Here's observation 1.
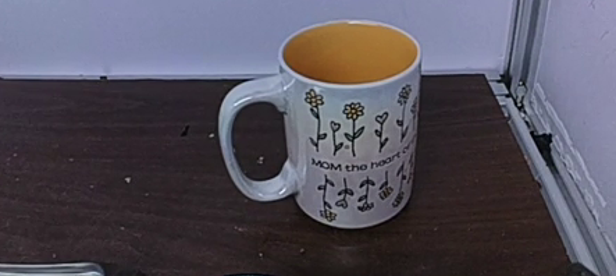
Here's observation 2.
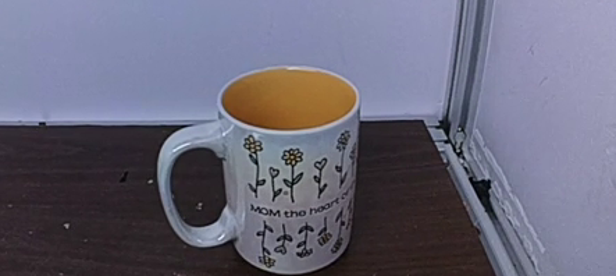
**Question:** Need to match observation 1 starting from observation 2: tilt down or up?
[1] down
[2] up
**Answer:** 1

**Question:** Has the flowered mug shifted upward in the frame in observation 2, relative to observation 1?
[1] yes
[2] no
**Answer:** 2

